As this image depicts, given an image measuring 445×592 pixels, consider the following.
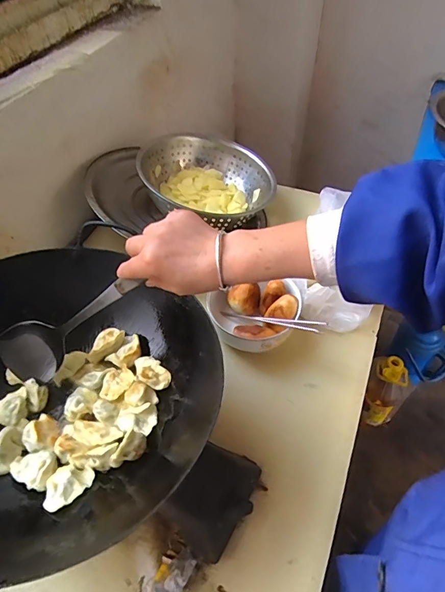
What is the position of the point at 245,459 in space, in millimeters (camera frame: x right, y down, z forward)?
(34, 247, 613)

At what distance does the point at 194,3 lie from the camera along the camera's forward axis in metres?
1.12

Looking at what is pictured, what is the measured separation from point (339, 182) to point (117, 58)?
1240 millimetres

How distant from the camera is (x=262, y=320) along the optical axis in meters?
0.77

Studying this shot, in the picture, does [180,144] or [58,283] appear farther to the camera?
[180,144]

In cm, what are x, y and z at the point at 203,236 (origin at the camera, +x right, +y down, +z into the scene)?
(-2.0, -6.4, 43.3)

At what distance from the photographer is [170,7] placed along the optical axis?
104.6 centimetres

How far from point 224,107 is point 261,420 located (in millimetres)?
1230

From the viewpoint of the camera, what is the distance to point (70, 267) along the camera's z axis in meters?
0.66

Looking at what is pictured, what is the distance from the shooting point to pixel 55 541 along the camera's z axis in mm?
445

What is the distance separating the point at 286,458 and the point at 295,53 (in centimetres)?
137.0

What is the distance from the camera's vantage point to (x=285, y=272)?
405mm

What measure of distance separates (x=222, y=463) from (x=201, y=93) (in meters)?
1.16

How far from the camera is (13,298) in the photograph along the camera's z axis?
2.081 feet

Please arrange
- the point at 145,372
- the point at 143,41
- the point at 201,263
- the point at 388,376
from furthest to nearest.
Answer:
the point at 388,376, the point at 143,41, the point at 145,372, the point at 201,263

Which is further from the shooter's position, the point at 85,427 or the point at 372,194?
the point at 85,427

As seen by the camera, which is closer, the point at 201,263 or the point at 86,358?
the point at 201,263

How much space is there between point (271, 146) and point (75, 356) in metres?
1.32

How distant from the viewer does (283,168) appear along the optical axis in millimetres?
1706

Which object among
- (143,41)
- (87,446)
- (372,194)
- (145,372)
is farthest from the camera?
(143,41)

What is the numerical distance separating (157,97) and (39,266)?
28.18 inches

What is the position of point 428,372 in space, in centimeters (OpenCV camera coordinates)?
(66.9, 24.8, 132.3)

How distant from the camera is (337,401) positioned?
716mm
